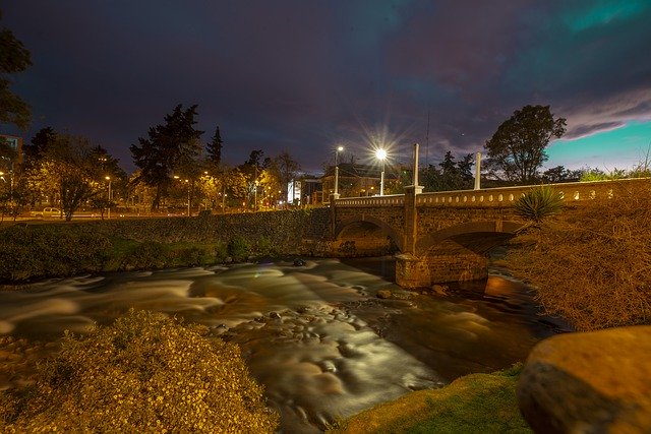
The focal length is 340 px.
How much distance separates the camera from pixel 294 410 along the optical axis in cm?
1003

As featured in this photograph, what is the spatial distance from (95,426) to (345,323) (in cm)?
1411

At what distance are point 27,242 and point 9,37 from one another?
14979 mm

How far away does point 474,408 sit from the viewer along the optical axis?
7586 millimetres

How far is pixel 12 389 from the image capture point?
10.6 meters

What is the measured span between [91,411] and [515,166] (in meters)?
45.8

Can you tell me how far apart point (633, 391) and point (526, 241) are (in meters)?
11.5

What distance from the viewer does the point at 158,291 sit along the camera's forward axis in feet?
78.4

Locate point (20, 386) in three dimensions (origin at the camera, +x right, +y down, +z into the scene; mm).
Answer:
(-9603, 5354, 10797)

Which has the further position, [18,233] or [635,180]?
[18,233]

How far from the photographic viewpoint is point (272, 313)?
62.6ft

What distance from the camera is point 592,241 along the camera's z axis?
9633 millimetres

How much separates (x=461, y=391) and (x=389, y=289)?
15654mm

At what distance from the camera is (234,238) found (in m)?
38.9

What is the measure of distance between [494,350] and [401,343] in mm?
3943

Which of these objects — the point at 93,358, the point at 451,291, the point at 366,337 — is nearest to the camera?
the point at 93,358

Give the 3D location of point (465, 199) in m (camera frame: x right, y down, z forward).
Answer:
(7.99, -0.99, 19.56)

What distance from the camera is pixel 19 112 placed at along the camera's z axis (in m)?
22.0

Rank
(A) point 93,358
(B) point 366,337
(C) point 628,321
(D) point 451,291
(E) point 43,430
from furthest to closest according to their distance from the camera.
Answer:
(D) point 451,291, (B) point 366,337, (C) point 628,321, (A) point 93,358, (E) point 43,430

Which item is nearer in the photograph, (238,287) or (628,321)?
(628,321)

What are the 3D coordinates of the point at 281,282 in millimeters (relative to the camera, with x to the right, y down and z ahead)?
(-3496, 5143, 27062)

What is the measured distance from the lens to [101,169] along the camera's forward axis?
141 ft

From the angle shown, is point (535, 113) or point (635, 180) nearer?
point (635, 180)
